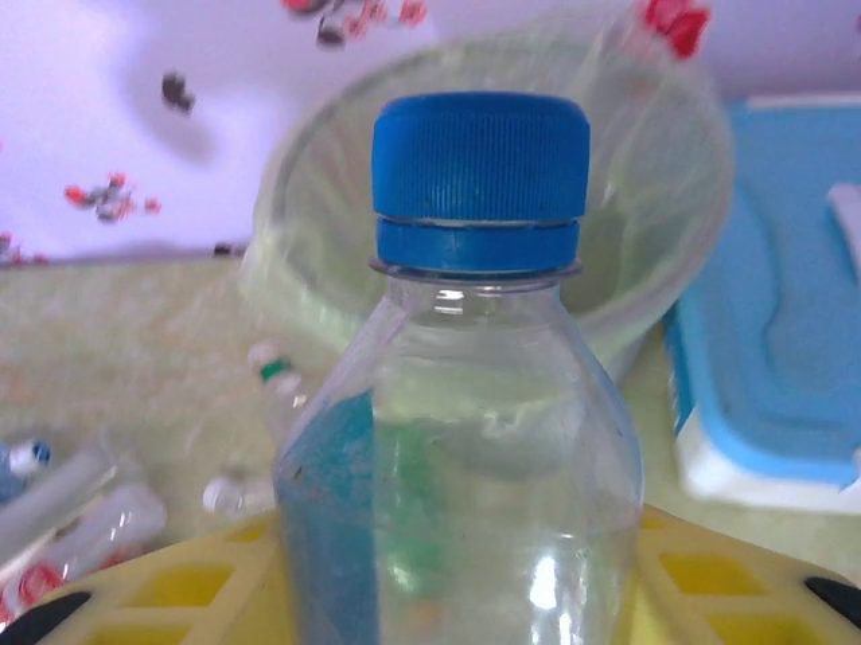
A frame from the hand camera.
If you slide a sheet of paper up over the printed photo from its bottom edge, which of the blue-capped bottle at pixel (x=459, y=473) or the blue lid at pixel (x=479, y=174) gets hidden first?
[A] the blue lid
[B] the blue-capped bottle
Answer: [B] the blue-capped bottle
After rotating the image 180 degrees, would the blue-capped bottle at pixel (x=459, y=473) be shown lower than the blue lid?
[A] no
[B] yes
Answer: [A] no
